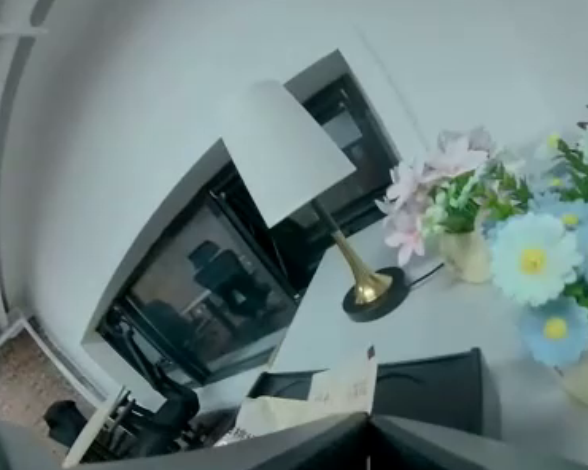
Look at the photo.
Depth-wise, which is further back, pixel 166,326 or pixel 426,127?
pixel 166,326

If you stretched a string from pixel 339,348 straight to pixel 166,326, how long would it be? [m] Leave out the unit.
2.403

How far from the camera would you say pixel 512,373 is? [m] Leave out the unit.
0.126

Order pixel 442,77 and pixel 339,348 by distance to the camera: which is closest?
pixel 339,348

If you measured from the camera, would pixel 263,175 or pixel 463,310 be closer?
pixel 463,310

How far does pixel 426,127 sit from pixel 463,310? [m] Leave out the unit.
0.726

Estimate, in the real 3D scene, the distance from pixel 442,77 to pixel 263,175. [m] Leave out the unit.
0.761

